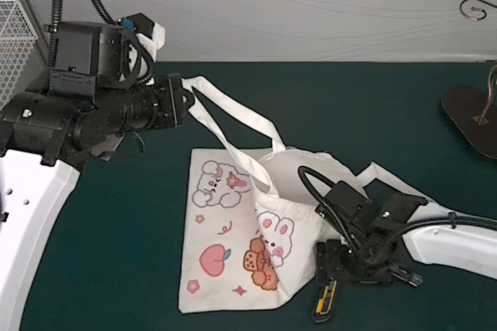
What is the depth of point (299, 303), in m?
0.849
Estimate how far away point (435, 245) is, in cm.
57.4
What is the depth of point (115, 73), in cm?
53.4
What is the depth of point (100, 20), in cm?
59.7
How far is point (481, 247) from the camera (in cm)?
53.9
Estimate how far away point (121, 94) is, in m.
0.578
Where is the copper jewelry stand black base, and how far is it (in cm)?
(466, 110), 111.1 cm
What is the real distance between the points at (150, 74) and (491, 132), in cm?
80.5
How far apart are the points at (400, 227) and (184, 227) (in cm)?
49.2
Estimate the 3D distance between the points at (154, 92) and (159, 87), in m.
0.009
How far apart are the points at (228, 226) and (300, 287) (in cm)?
18.2
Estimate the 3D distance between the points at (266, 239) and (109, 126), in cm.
39.8
